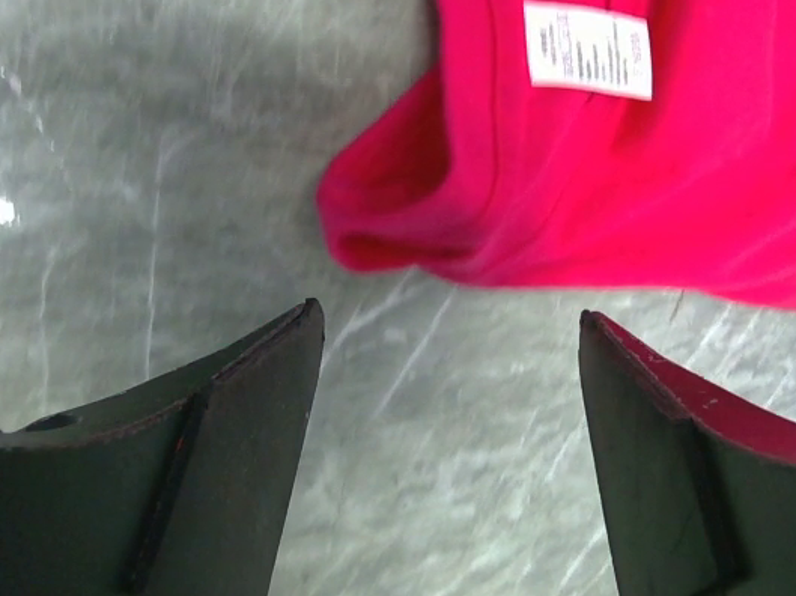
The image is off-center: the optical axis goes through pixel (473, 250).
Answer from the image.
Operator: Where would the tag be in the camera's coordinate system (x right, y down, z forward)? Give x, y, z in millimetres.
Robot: (34, -59, 173)
